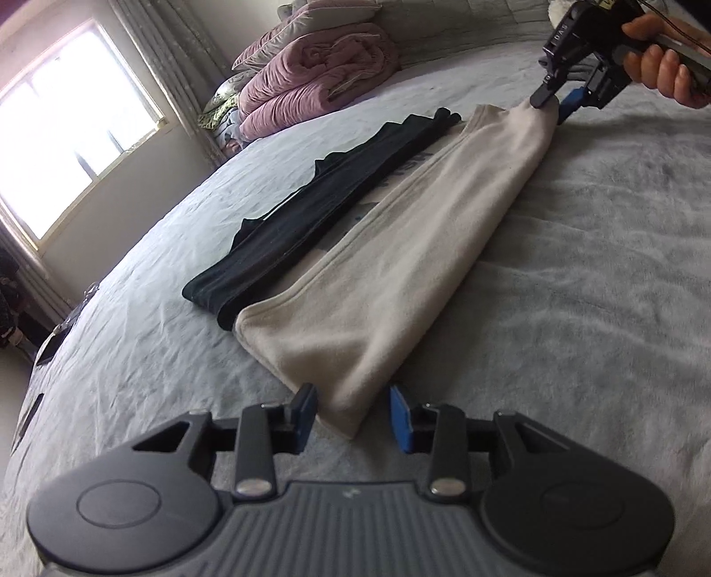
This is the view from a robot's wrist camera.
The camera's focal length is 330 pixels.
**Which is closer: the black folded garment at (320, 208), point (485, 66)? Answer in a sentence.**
From the camera's viewpoint, the closer of the black folded garment at (320, 208) and point (485, 66) is the black folded garment at (320, 208).

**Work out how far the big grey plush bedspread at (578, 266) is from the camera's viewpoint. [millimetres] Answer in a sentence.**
The distance from the camera to the big grey plush bedspread at (578, 266) is 155 mm.

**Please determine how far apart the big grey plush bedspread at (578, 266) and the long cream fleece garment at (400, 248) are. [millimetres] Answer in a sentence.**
The big grey plush bedspread at (578, 266) and the long cream fleece garment at (400, 248) are 121 mm apart.

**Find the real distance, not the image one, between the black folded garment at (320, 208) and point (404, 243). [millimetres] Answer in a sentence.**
The black folded garment at (320, 208) and point (404, 243) are 143 mm apart.

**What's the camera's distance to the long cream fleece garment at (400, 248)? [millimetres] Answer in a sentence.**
The camera is separated from the long cream fleece garment at (400, 248) by 229 mm.

